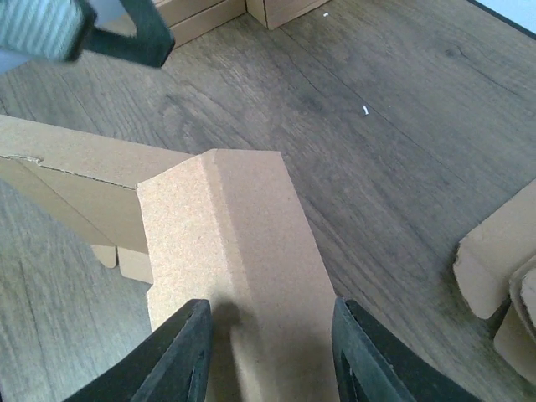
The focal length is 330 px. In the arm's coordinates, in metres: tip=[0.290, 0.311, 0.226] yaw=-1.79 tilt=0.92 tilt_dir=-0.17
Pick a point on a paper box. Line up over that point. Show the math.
Paper box: at (211, 225)
Where the gripper would land: (271, 318)
Gap right in the image ~ -0.020 m
Gap up in the image ~ 0.028 m
Image right, in the arm's axes = (cos(yaw), sin(yaw)) = (cos(-1.79), sin(-1.79)) = (-0.217, -0.976)
Image up, in the arm's axes = (-sin(yaw), cos(yaw)) = (0.976, -0.217)
Move = gap right * image right + gap up * image up = -0.020 * (-0.217, -0.976) + 0.028 * (0.976, -0.217) = (0.032, 0.013) m
Goal = tip + move = (0.290, 0.311) + (0.032, 0.013) = (0.322, 0.324) m
Length of the move = sqrt(0.032**2 + 0.013**2) = 0.035 m
Already lined up (within 0.02 m)? 0.035 >= 0.02, so no
